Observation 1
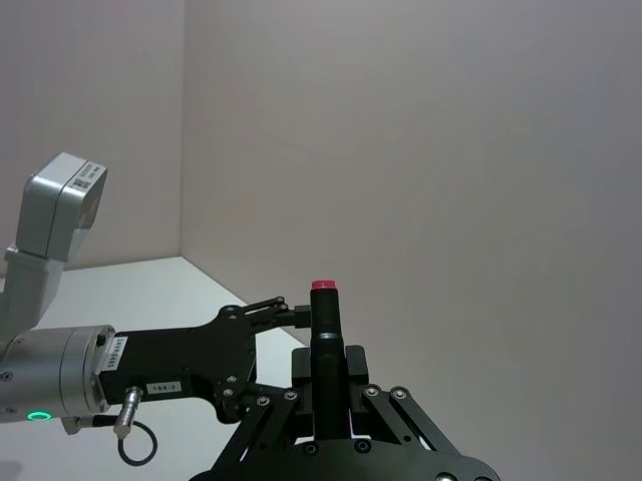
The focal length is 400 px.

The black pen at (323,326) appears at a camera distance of 155 mm.
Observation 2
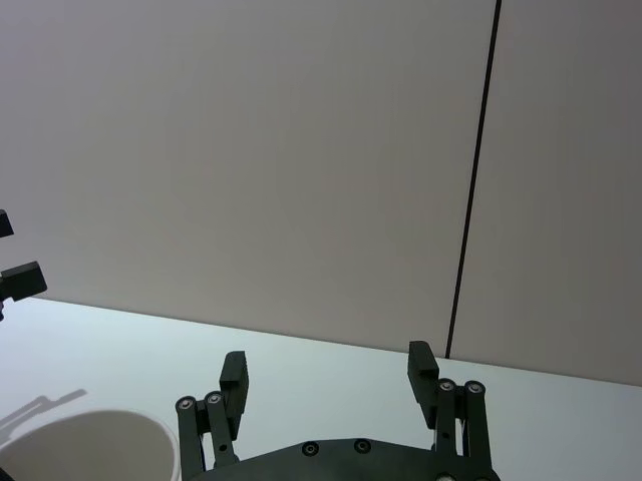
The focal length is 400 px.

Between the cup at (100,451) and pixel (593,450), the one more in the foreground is the cup at (100,451).
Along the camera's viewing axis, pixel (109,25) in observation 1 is 710 mm out.
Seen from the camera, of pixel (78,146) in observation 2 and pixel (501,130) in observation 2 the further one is pixel (78,146) in observation 2.
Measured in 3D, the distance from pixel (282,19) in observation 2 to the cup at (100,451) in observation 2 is 349 mm.
